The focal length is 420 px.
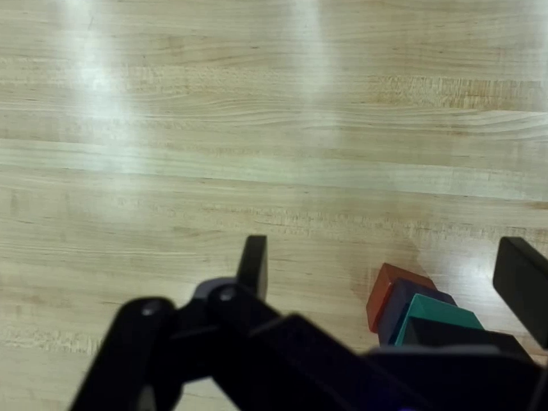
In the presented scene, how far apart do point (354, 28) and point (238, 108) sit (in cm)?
12.7

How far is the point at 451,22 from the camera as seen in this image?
34.8cm

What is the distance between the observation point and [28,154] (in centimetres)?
44.6

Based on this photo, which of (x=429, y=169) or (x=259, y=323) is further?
(x=429, y=169)

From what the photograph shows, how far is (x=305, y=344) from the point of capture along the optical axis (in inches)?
3.41

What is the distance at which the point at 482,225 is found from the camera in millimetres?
381

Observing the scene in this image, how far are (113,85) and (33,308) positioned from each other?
10.52 inches

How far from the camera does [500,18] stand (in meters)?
0.34

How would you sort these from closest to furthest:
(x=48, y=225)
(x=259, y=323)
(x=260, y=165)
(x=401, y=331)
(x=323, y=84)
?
(x=259, y=323)
(x=401, y=331)
(x=323, y=84)
(x=260, y=165)
(x=48, y=225)

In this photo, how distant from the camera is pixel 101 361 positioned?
9.0 centimetres

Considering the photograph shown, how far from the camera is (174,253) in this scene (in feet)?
1.45

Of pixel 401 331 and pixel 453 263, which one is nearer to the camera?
pixel 401 331

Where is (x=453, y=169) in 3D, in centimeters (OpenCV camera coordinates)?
(16.6, -3.3, 37.5)

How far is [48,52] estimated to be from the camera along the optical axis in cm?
41.6

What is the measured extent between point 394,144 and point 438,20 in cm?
11.1

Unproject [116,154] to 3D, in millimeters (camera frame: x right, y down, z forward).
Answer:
(-155, -50, 430)

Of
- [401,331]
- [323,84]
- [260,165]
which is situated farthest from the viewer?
[260,165]

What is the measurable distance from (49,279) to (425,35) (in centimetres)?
45.5

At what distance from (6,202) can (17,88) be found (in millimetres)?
120

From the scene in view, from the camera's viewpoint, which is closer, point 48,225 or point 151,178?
point 151,178

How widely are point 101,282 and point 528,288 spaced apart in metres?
0.43

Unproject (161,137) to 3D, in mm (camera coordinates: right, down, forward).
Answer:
(-108, -66, 417)

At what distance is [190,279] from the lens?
0.45 metres
